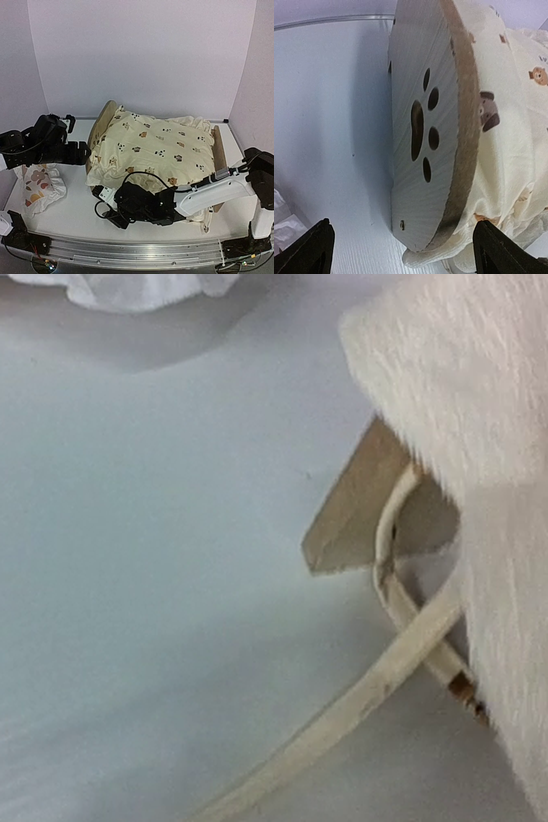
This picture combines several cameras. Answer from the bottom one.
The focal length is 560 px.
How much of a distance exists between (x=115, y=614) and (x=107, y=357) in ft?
0.421

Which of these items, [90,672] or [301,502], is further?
[301,502]

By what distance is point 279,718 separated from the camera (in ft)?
0.602

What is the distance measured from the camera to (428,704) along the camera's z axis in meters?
0.201

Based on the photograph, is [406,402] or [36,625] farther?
[36,625]

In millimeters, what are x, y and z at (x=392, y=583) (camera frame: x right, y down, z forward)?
(45, 13, 209)

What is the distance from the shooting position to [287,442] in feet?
0.798

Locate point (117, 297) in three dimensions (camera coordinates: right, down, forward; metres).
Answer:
(-0.058, -0.101, 0.201)

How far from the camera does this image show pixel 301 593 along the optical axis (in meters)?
0.209

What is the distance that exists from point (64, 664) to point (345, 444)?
155mm

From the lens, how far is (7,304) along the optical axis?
248mm

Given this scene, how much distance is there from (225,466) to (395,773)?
136mm

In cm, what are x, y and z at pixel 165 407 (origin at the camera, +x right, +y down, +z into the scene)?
(-4.6, -6.2, 23.6)

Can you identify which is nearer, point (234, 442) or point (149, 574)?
point (149, 574)

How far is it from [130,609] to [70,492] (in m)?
0.054

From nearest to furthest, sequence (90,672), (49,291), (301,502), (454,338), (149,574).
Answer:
(454,338) → (90,672) → (149,574) → (301,502) → (49,291)

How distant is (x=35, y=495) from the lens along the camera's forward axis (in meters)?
0.199

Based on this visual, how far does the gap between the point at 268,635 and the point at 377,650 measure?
43 millimetres

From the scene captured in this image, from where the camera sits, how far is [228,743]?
17.5 centimetres

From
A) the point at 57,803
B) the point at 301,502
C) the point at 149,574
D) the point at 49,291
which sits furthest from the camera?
the point at 49,291

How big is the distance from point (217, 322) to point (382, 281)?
5.24 inches

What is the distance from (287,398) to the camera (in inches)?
10.10

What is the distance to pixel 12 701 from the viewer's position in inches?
6.37
